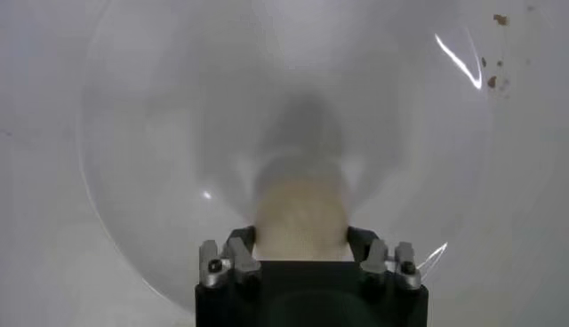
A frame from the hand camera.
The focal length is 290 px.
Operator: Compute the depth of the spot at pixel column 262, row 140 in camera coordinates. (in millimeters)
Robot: Roughly 237 millimeters.
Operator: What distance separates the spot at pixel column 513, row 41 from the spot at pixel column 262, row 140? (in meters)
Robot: Approximately 0.252 meters.
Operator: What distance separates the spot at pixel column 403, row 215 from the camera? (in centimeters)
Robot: Its depth is about 26.3 centimeters.
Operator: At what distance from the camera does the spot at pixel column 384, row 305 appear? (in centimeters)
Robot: It's about 13.3 centimeters away.
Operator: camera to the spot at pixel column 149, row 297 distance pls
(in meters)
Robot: I'd estimate 0.238 meters.
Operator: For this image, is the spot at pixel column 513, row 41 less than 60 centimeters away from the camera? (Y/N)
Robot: Y.
